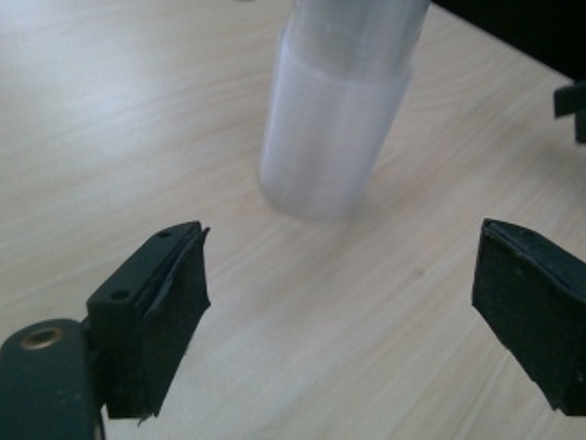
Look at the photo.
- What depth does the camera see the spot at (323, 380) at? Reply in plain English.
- Approximately 0.190m.
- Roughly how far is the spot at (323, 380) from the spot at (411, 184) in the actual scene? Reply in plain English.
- Best guess: 0.163m.
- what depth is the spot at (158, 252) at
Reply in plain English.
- Looks like 0.084m.
